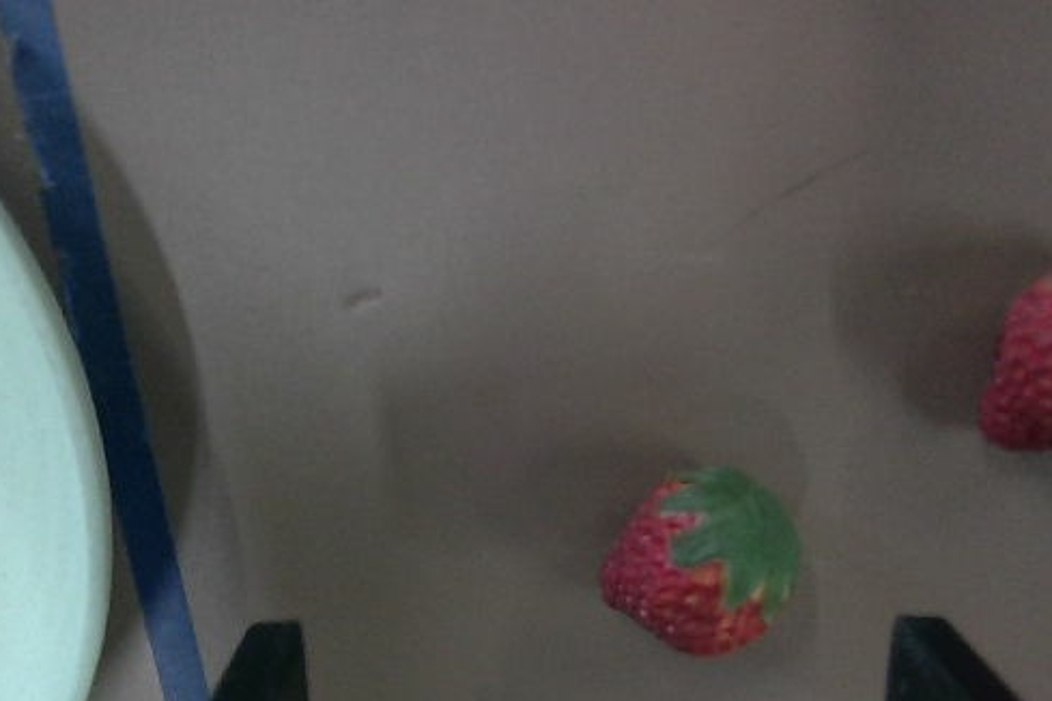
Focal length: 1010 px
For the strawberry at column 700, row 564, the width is 1.2 inches.
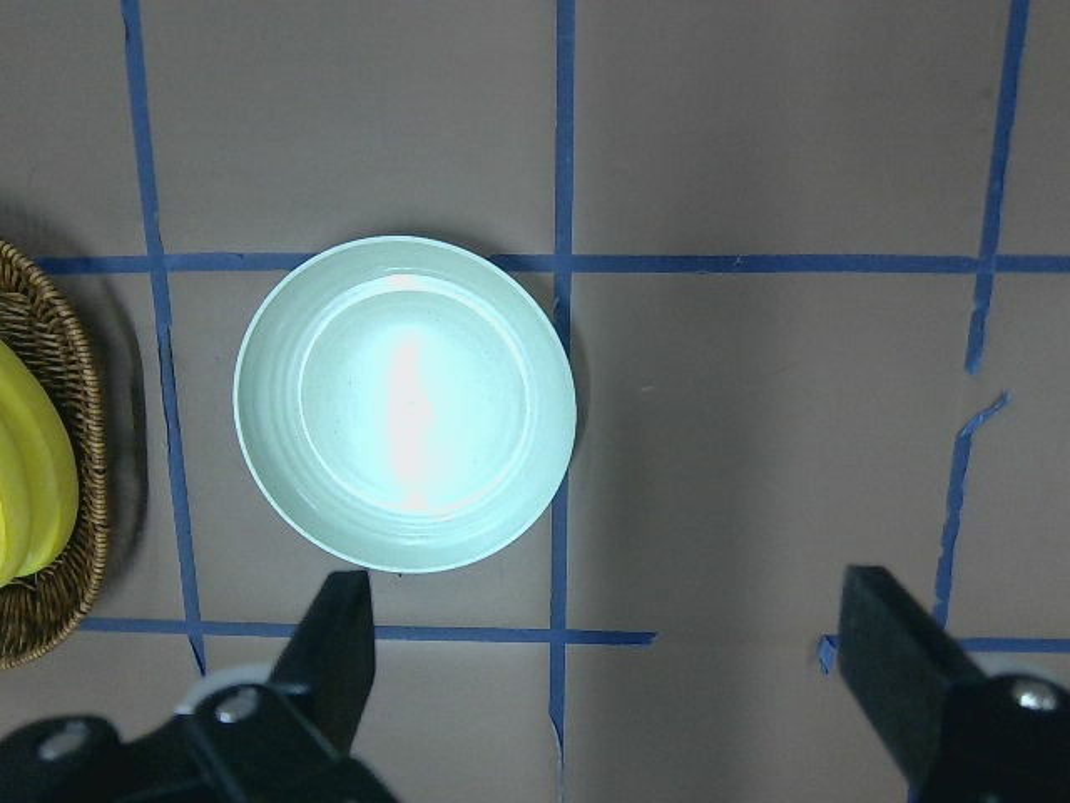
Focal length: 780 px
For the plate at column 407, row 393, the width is 7.7 inches.
